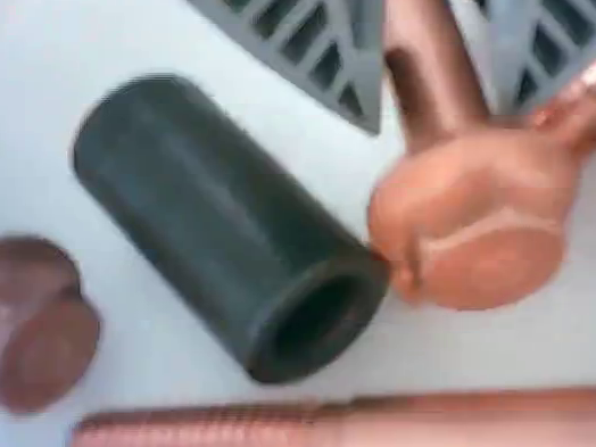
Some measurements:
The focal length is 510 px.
**Question:** What's the spatial distance between point (56, 116) and point (9, 166) in meters? Tell me briefly.
**Answer:** 0.017 meters or so.

**Question:** If I'm looking through this camera, how far away is point (9, 166) in meters? Answer in a sentence.
**Answer:** Point (9, 166) sits about 0.121 meters away.

**Question:** How far from point (1, 15) is point (322, 121) in meters? Answer in a sentence.
**Answer:** It's about 0.071 meters.

**Question:** From this vantage point, how far off is point (56, 116) in meters? Answer in a sentence.
**Answer:** I'd say 0.117 meters.

**Question:** Estimate the real-world distance between point (172, 24) and point (44, 207). Measure in meters. Tell me briefly.
**Answer:** Just about 0.053 meters.

